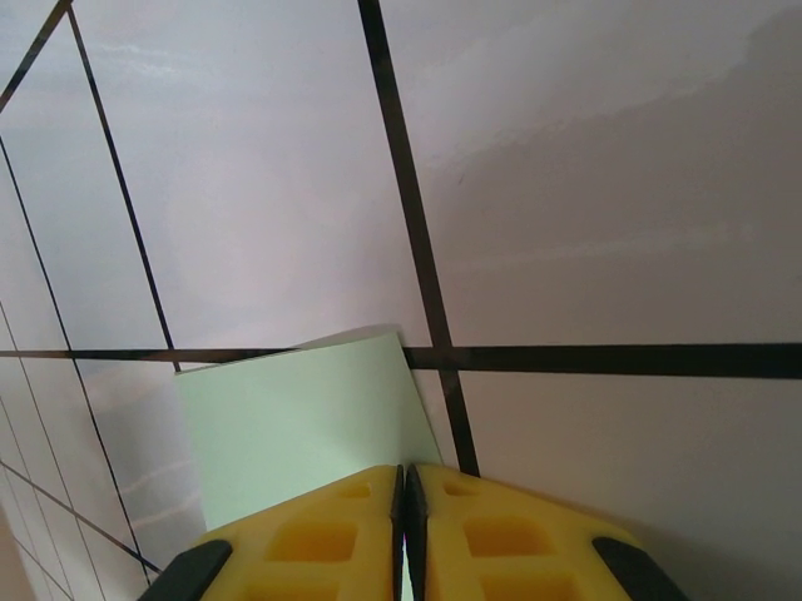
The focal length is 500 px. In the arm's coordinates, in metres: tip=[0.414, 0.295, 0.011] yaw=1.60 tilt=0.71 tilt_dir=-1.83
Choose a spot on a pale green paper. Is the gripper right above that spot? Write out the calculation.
Pale green paper: pixel (282, 425)
Spot straight below the gripper: (413, 486)
Offset right in the image ≈ -0.039 m
Offset up in the image ≈ 0.000 m
Image right, in the arm's axes = (cos(yaw), sin(yaw)) = (cos(1.60), sin(1.60)) = (-0.029, 1.000)
Image up, in the arm's axes = (-sin(yaw), cos(yaw)) = (-1.000, -0.029)
Move = offset right × image right + offset up × image up = -0.039 × (-0.029, 1.000) + 0.000 × (-1.000, -0.029) = (0.001, -0.039) m
Goal = tip + move = (0.414, 0.295) + (0.001, -0.039) = (0.415, 0.256) m
Length of the move = √(0.001² + (-0.039)²) = 0.039 m
Lined up (within 0.02 m)? 0.039 ≥ 0.02, so no
